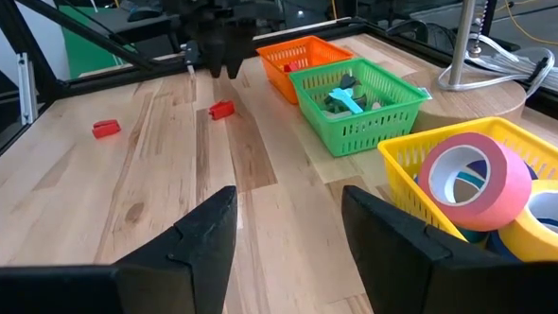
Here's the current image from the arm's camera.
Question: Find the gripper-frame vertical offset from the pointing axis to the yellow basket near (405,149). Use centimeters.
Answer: down 4 centimeters

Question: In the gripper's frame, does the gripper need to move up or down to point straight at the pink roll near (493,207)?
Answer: down

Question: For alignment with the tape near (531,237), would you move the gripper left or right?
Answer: right

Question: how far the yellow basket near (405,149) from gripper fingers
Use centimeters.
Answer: 19 centimeters

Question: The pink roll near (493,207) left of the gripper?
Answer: no

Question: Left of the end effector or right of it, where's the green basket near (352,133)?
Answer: right

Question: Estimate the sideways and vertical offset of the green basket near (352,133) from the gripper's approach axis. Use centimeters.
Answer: right 8 centimeters, down 5 centimeters

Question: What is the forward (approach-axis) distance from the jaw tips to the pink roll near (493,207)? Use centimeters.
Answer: 6 centimeters

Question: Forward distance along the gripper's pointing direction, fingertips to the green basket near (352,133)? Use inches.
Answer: 8 inches

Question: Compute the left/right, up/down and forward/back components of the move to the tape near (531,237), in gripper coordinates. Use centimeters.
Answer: right 14 centimeters, down 6 centimeters, forward 5 centimeters

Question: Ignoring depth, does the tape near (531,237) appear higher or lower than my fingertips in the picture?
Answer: lower

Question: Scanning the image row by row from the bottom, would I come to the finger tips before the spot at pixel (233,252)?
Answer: no

